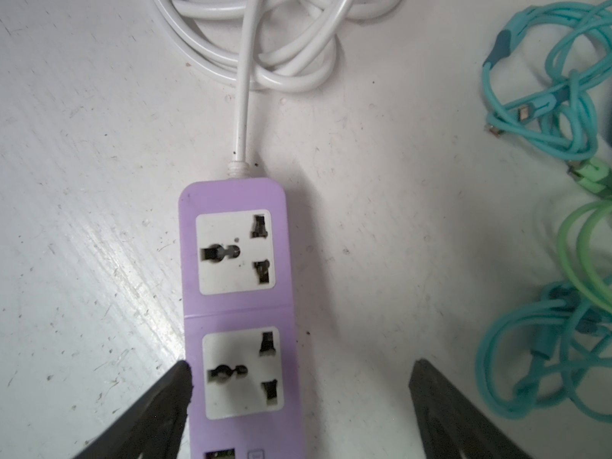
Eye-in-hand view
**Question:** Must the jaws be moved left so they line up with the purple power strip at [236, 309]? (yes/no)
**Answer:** Yes

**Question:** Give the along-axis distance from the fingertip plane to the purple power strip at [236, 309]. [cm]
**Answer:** 2.6

